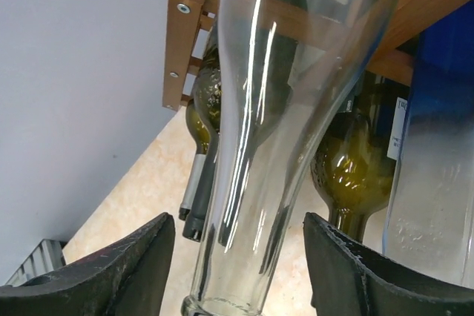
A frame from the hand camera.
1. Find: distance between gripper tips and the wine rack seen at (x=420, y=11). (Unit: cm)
12.6 centimeters
